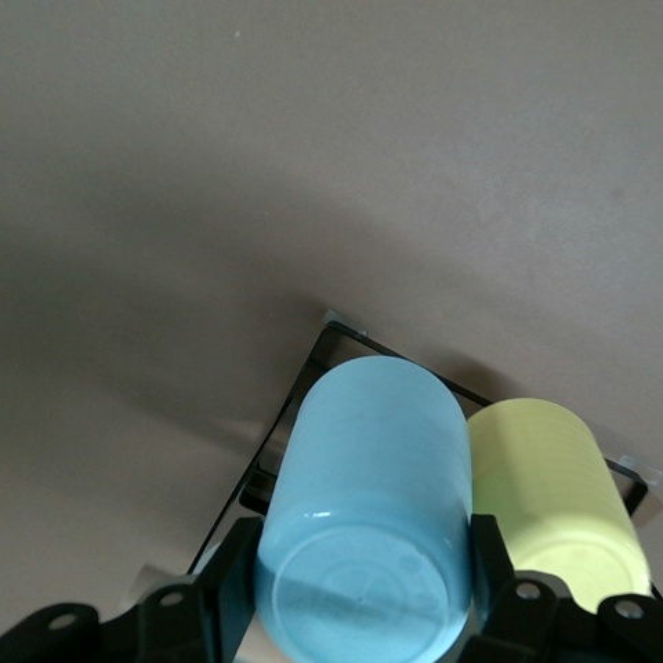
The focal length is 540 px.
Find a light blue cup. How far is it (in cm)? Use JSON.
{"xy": [363, 562], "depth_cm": 13.4}
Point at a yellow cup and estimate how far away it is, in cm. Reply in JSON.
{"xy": [542, 477], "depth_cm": 20.6}
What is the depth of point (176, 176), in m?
0.30
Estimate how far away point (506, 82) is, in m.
0.29
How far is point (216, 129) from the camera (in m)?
0.29
